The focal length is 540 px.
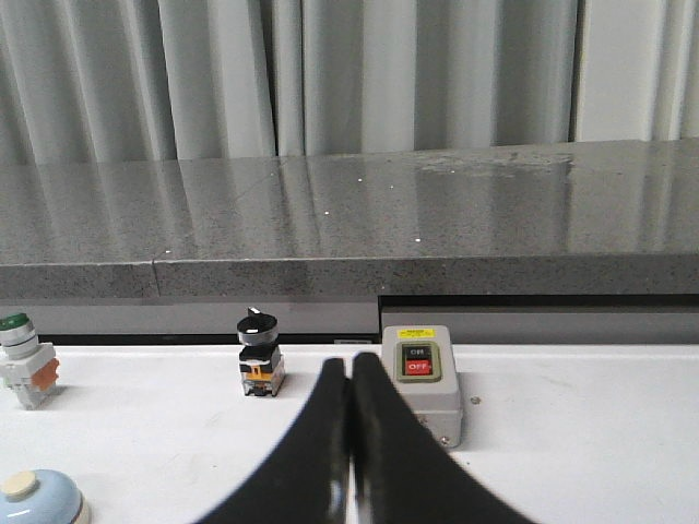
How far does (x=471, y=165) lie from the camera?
3.026 ft

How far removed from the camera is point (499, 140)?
1116mm

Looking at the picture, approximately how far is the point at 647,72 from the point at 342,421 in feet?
3.682

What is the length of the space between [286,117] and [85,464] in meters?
0.829

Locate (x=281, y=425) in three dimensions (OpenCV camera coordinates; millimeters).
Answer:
(-52, 142, 435)

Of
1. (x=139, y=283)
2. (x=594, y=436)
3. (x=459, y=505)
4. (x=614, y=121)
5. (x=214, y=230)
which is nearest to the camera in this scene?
(x=459, y=505)

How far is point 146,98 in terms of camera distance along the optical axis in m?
1.136

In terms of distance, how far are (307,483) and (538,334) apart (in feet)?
1.645

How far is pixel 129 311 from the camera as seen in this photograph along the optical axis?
0.575 m

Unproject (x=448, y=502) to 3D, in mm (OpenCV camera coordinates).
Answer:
(12, 30, 64)

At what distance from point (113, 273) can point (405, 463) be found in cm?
53.0

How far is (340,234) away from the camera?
1.942 ft

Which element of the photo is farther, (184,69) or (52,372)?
(184,69)

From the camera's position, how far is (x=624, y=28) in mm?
981

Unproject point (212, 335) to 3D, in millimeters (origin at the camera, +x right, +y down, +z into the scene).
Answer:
(-142, 92, 575)

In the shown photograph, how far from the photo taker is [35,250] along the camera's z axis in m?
0.603

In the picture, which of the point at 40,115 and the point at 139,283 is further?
the point at 40,115

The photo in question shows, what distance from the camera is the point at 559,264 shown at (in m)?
0.483

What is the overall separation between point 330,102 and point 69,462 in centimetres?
86.4

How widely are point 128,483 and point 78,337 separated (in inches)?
10.25

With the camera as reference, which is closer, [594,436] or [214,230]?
[594,436]

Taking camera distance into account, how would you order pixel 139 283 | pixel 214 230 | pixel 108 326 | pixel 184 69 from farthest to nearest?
pixel 184 69, pixel 214 230, pixel 108 326, pixel 139 283

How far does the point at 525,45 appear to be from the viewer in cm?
105.4
